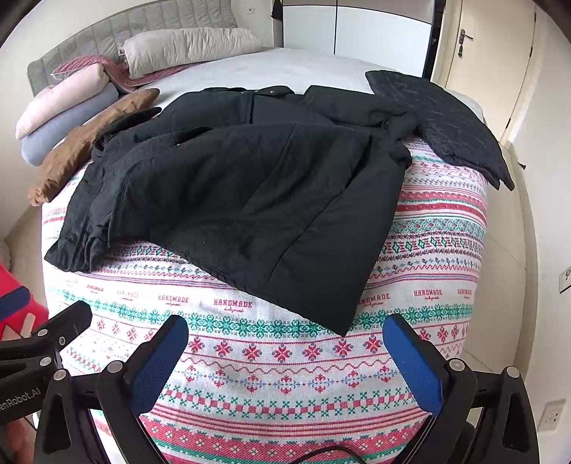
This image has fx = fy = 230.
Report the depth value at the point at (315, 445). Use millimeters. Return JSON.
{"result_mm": 128}
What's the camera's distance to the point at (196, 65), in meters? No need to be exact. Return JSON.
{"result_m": 1.13}
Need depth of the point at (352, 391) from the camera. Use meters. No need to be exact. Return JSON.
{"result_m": 0.16}
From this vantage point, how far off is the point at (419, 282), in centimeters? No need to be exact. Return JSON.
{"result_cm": 23}
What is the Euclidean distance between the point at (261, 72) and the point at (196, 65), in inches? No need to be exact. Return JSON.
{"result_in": 25}
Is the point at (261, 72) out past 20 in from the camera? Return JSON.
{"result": true}
